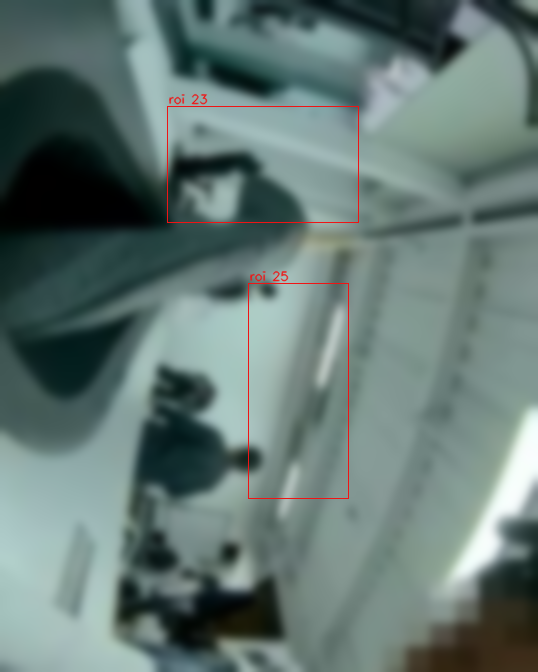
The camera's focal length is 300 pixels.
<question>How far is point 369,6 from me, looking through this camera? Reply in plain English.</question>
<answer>It's 0.59 m away.</answer>
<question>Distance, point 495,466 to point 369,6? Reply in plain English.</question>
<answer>About 2.39 m, straight-line.</answer>
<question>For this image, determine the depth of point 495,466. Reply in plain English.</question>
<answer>Estimated at 1.50 m.</answer>
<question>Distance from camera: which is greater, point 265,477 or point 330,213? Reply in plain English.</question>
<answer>Point 265,477 lies farther out.</answer>
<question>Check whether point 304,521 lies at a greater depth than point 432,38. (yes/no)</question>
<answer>Yes.</answer>
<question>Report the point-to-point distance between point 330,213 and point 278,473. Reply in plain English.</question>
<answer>3.80 m or so.</answer>
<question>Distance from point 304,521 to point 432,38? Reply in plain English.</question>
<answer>Just about 5.10 m.</answer>
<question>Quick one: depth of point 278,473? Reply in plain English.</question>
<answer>Roughly 4.57 m.</answer>
